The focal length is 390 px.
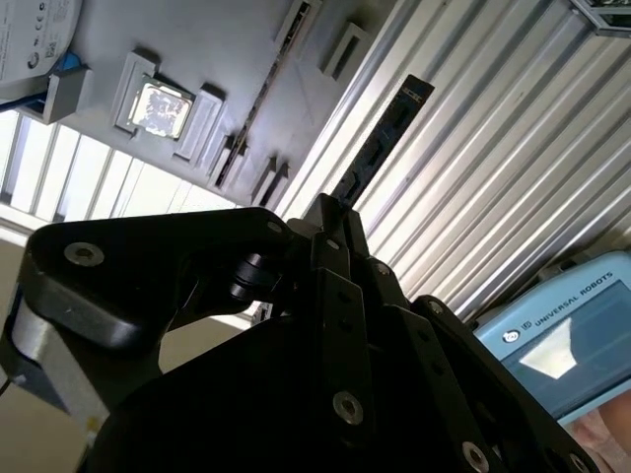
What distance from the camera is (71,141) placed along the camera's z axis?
0.948 feet

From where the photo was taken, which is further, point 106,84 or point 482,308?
point 482,308

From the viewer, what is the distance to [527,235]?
362 millimetres

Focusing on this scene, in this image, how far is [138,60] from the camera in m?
0.250

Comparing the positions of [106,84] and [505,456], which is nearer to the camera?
[505,456]

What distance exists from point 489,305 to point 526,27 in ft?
0.853

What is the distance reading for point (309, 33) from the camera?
0.258 meters

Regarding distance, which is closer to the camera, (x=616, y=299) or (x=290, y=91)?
(x=290, y=91)

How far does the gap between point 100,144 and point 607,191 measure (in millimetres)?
427

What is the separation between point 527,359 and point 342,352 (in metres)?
0.403

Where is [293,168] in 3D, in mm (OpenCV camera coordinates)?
(-17, -53, 307)

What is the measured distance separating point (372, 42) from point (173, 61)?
0.443ft

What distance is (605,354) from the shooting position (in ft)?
1.332

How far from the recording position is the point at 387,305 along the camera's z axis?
0.338ft

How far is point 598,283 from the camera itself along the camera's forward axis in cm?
34.8

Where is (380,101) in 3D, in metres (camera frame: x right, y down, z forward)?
(0.049, -0.100, 0.290)

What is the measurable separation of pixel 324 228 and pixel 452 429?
0.077 meters

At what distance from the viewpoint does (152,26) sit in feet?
0.816

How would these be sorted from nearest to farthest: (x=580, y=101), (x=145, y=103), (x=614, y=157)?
(x=145, y=103)
(x=580, y=101)
(x=614, y=157)

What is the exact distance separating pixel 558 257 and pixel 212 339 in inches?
13.97

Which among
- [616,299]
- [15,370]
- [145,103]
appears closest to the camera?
[15,370]

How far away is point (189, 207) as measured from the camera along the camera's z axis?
0.324m

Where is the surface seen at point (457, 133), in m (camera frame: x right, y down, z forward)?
(0.113, -0.081, 0.307)
